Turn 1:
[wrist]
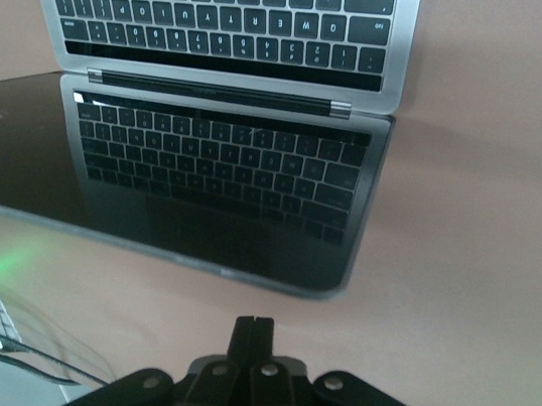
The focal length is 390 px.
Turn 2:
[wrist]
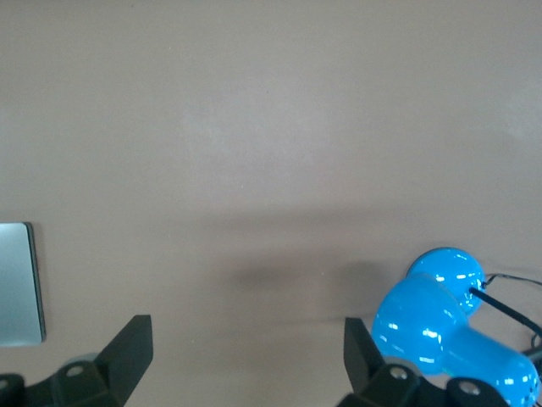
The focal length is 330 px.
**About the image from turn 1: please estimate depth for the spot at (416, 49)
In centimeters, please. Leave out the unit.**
25.4

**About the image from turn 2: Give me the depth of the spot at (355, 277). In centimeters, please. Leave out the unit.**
57.0

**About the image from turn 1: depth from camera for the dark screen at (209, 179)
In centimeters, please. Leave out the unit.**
23.8

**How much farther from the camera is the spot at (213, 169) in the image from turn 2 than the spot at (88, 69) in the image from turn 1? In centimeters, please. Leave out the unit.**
19.6

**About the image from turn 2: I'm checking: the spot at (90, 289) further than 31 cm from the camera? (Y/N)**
Y

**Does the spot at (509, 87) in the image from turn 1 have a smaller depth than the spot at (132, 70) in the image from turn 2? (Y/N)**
Y

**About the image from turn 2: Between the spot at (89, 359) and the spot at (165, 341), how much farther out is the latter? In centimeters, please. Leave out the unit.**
45.7

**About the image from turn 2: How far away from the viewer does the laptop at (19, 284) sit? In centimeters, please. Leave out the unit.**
54.4

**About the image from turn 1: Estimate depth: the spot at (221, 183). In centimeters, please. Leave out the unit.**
23.4

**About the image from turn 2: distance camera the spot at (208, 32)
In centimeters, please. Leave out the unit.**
51.7

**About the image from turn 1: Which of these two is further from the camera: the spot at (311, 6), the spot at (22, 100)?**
spot at (22, 100)

